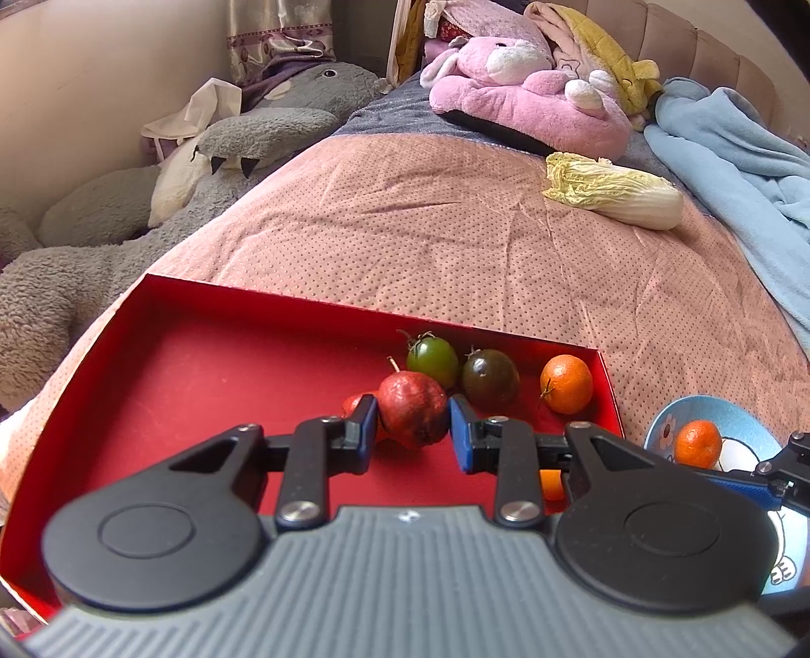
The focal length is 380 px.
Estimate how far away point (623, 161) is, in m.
0.643
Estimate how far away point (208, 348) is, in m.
0.226
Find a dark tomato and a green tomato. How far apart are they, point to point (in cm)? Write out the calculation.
Dark tomato: at (489, 382), depth ≈ 21.0 cm
Green tomato: at (432, 360), depth ≈ 22.1 cm
Offset across the image ≈ 3.5 cm
Depth offset = 22.1 − 21.0 = 1.1 cm
Straight-line distance = √(offset across the image² + depth offset²) = √(3.5² + 1.1²) = 3.7 cm
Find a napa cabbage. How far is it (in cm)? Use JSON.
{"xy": [615, 190], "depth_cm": 41.9}
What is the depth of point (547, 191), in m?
0.455
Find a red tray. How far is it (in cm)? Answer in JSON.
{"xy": [202, 364], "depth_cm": 21.7}
